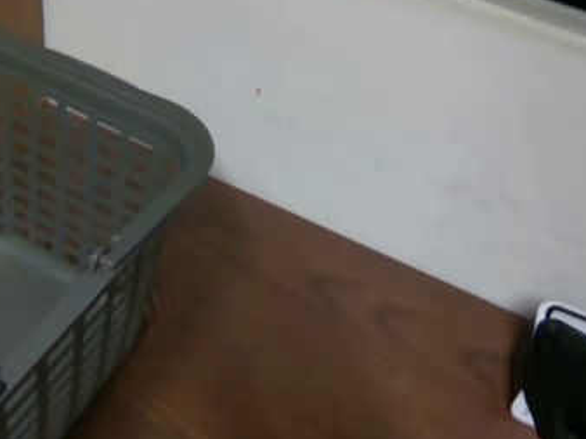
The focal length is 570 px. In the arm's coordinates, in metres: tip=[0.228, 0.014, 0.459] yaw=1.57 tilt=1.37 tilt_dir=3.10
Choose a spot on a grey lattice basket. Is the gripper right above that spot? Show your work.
Grey lattice basket: pixel (127, 127)
Spot straight below the gripper: below the image
Offset right in the image ≈ -0.067 m
Offset up in the image ≈ 0.349 m
Image right, in the arm's axes = (cos(yaw), sin(yaw)) = (cos(1.57), sin(1.57)) = (0.001, 1.000)
Image up, in the arm's axes = (-sin(yaw), cos(yaw)) = (-1.000, 0.001)
Move = offset right × image right + offset up × image up = -0.067 × (0.001, 1.000) + 0.349 × (-1.000, 0.001) = (-0.349, -0.067) m
Target = tip + move = (0.228, 0.014) + (-0.349, -0.067) = (-0.121, -0.053) m
Distance to move = √((-0.349)² + (-0.067)²) = 0.355 m
Lined up (within 0.02 m)? 0.355 ≥ 0.02, so no
